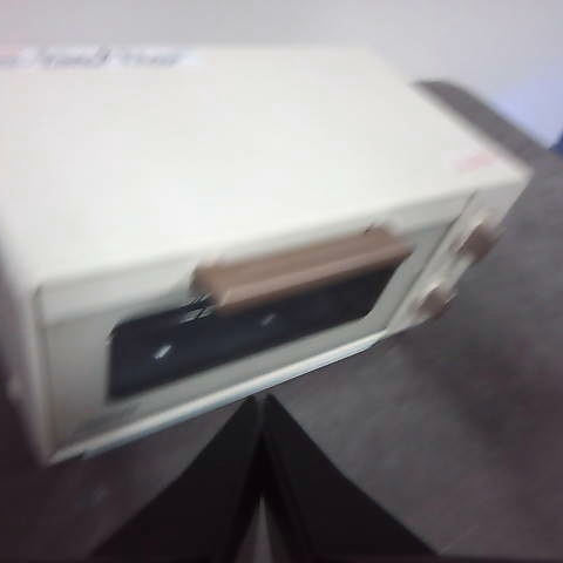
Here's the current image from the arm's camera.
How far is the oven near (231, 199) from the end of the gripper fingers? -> 17.9 cm
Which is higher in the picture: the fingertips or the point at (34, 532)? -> the fingertips
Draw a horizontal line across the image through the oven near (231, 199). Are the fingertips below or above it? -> below
